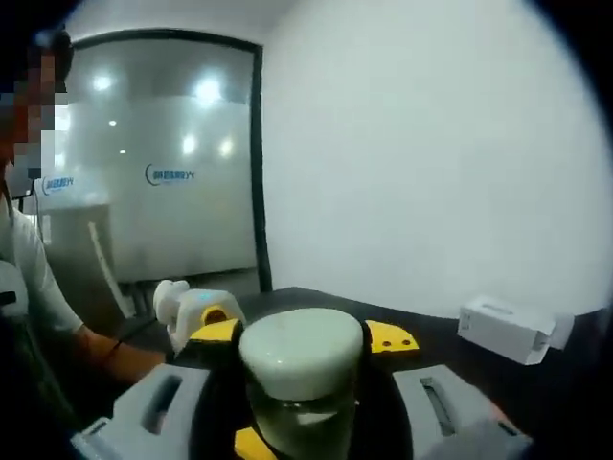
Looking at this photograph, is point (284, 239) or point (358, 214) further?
point (284, 239)

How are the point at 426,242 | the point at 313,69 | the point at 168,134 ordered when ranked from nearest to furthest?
1. the point at 426,242
2. the point at 313,69
3. the point at 168,134

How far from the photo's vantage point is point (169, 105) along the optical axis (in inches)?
27.26

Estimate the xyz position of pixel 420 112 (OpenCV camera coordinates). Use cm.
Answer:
(27.9, -28.3, 37.3)

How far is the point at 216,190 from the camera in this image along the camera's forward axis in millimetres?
874

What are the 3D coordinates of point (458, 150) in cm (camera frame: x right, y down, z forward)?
(33.1, -16.9, 32.1)

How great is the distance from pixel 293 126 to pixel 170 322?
2.648ft

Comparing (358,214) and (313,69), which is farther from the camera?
(313,69)

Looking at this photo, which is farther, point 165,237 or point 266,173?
point 266,173

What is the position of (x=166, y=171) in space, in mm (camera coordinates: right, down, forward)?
(-616, -259, 720)

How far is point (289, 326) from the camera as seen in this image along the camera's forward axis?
0.096m

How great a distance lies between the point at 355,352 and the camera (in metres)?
0.076

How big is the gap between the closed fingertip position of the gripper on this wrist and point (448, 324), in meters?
0.385

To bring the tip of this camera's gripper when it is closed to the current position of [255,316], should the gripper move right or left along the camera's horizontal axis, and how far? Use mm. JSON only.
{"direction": "left", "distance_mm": 149}

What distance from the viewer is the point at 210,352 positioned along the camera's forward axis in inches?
2.75

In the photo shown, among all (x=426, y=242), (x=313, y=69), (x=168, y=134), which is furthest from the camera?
(x=168, y=134)

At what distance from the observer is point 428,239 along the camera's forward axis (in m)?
0.400

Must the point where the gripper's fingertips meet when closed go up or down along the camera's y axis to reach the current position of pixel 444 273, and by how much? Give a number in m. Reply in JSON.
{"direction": "down", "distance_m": 0.044}

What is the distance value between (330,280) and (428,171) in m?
0.454

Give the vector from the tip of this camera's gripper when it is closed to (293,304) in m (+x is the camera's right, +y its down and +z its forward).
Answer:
(-0.047, 0.178, 0.474)

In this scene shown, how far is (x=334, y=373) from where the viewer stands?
0.067 metres

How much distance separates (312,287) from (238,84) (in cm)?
115.7

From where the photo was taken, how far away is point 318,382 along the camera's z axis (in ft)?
0.212

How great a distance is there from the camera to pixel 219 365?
0.202 feet

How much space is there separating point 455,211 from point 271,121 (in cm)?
88.7

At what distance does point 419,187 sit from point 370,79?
361 mm

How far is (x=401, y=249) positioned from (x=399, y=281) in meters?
0.082
